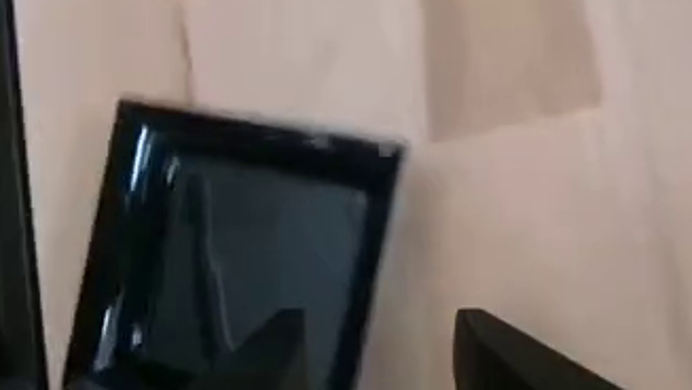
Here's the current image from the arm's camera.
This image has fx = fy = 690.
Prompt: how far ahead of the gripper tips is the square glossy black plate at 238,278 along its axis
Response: 1.2 in

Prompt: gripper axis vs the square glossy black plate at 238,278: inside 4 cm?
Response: yes

